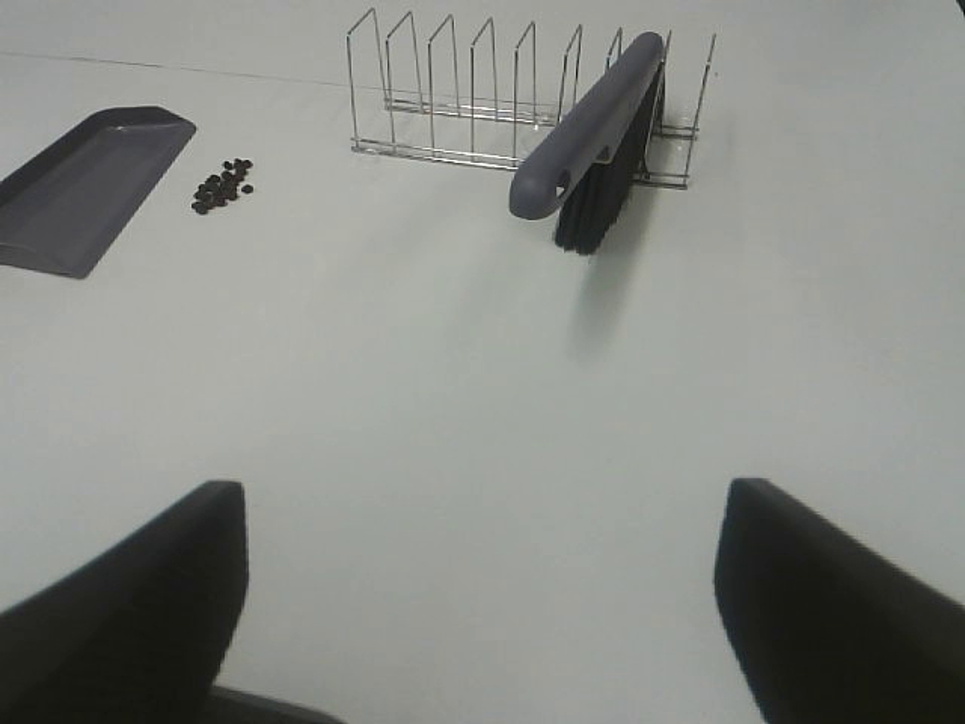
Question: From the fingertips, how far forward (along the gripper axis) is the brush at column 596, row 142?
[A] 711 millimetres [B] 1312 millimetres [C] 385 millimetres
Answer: [C] 385 millimetres

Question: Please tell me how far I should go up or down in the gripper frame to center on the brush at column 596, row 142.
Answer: 16 millimetres up

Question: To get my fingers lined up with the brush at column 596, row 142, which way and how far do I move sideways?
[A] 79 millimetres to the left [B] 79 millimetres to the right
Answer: [B] 79 millimetres to the right

